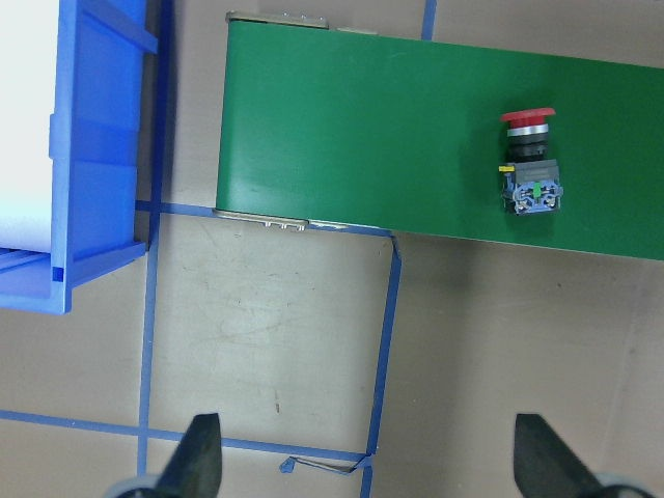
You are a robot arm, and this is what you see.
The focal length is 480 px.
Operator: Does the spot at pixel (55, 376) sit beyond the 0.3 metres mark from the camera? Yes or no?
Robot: Yes
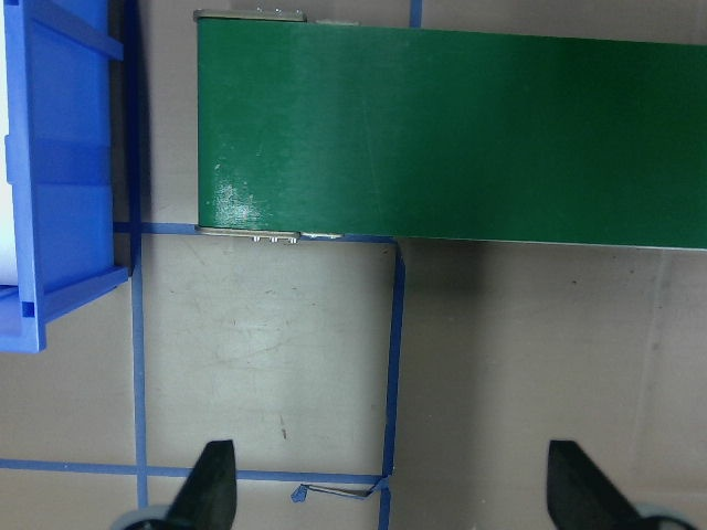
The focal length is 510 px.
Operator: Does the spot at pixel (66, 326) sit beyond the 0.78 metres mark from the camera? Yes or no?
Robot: No
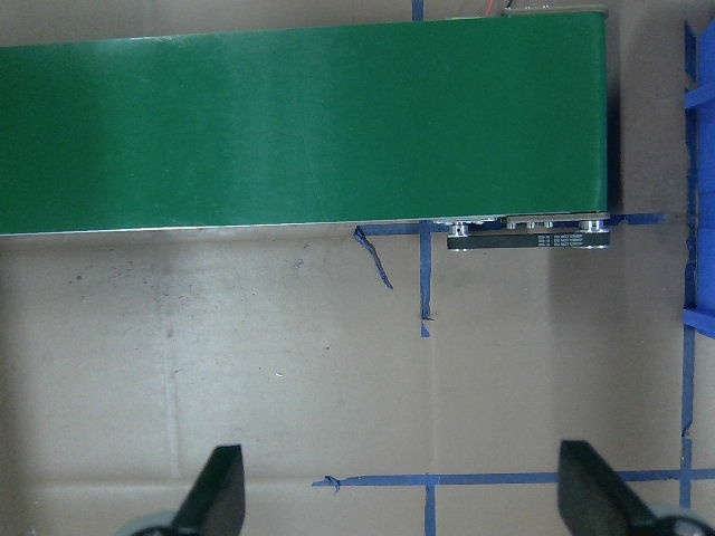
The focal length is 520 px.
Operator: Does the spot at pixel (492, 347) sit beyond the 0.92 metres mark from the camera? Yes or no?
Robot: No
